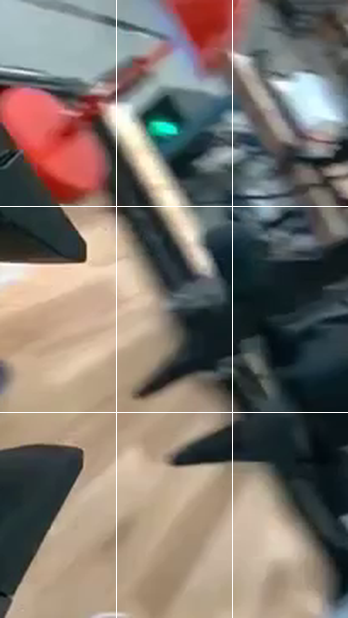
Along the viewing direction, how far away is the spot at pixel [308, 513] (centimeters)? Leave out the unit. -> 74.1
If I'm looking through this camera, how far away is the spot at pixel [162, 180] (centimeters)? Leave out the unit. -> 85.6
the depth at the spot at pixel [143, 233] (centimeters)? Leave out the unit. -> 73.8
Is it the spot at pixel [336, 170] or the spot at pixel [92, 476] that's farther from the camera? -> spot at pixel [336, 170]
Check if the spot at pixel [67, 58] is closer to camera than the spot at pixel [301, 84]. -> no
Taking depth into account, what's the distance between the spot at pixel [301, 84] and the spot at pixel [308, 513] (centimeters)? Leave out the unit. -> 179.0
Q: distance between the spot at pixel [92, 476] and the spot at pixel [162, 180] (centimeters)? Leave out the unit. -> 50.8
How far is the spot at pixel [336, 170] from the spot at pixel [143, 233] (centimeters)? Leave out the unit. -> 116.0
